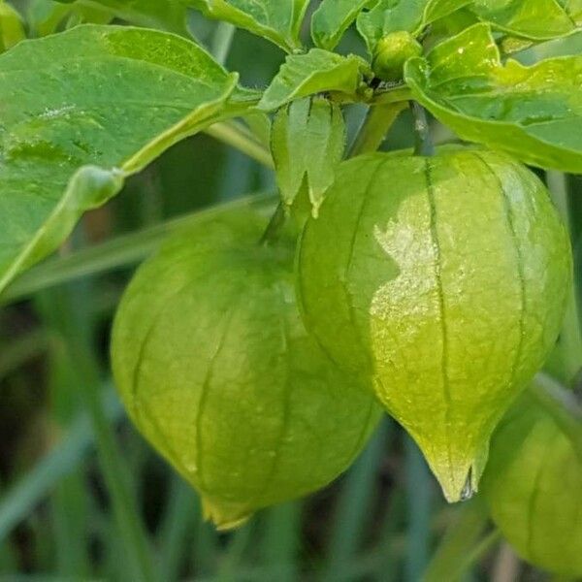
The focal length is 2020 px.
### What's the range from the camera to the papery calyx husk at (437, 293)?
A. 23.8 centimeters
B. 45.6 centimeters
A

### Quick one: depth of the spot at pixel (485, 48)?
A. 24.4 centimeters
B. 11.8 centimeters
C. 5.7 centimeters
A

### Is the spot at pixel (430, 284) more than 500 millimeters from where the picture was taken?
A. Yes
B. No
B

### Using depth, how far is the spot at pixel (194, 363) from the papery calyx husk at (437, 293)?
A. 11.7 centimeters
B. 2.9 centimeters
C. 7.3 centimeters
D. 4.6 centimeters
D

